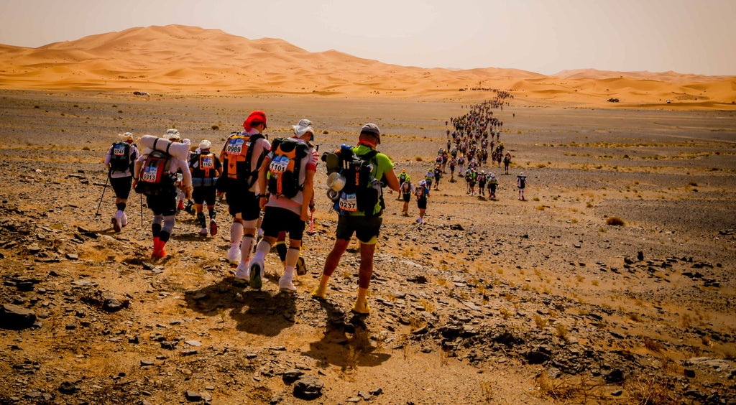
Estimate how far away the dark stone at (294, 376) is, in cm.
421.5
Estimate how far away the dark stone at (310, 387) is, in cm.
404.3
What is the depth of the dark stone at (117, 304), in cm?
492.2
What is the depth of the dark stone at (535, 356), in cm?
500.8
